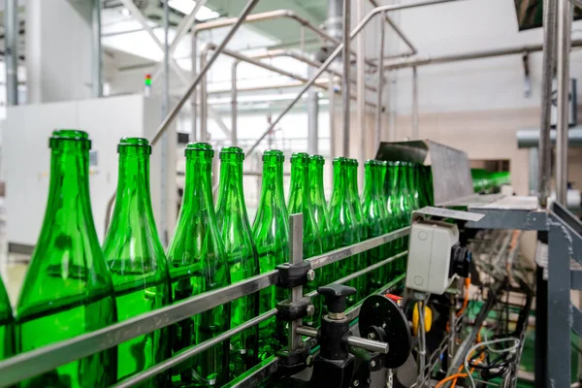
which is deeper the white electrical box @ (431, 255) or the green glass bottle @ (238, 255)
It would be the white electrical box.
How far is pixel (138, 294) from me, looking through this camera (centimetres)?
Around 63.2 cm.
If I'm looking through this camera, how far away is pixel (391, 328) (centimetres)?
Close to 66.2 cm.
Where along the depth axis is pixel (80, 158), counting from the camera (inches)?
The depth is 20.6 in.
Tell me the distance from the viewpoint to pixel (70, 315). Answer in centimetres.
55.6 cm from the camera.
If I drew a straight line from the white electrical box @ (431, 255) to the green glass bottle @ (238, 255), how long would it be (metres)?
Estimated: 0.330 m.
